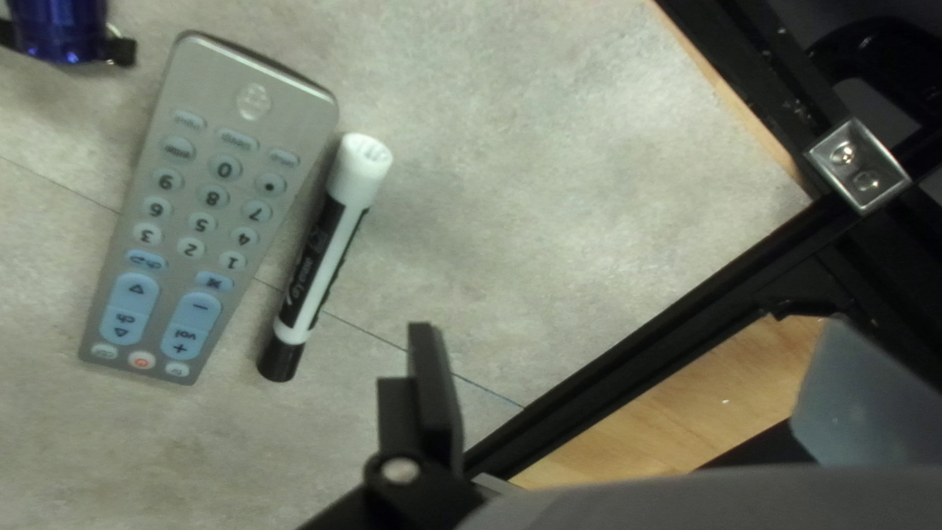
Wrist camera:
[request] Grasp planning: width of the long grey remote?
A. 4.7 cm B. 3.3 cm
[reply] A
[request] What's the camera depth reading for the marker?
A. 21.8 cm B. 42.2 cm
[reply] A
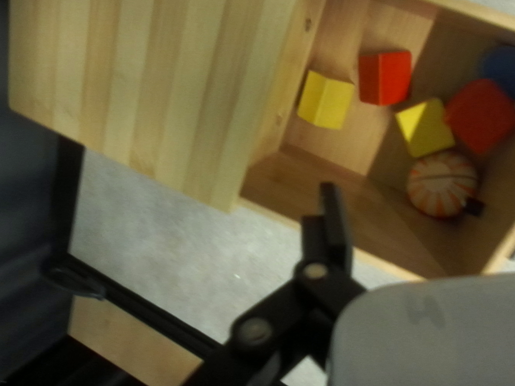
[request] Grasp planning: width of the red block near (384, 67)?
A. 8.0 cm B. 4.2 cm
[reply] B
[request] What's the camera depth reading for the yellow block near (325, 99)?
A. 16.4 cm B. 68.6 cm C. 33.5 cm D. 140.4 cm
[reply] C
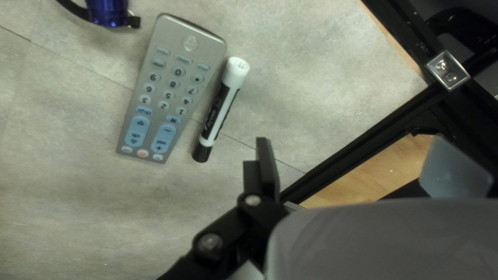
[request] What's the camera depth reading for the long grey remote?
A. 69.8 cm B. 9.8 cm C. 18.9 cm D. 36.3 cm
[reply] C
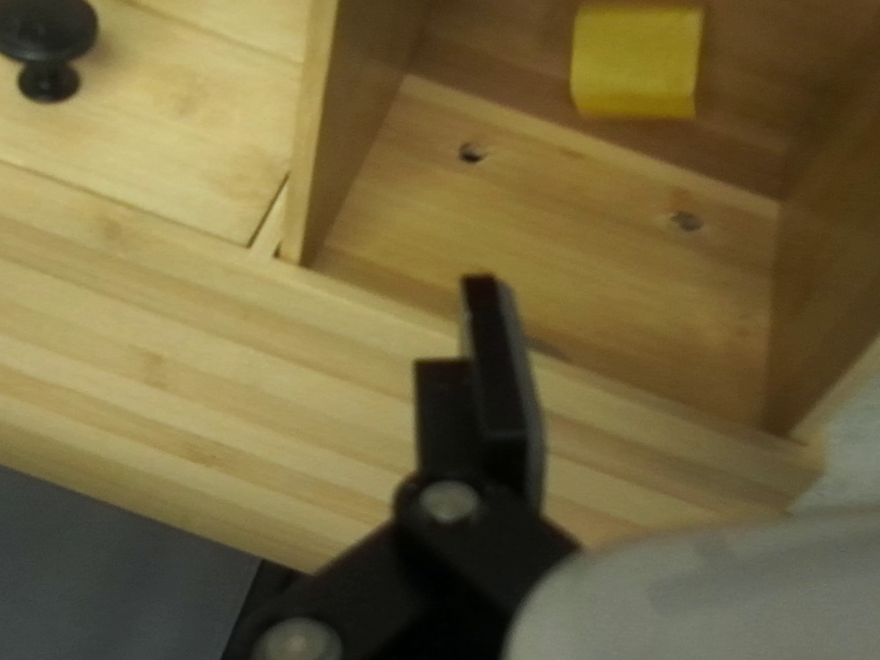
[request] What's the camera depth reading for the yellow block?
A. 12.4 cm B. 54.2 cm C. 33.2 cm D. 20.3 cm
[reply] C
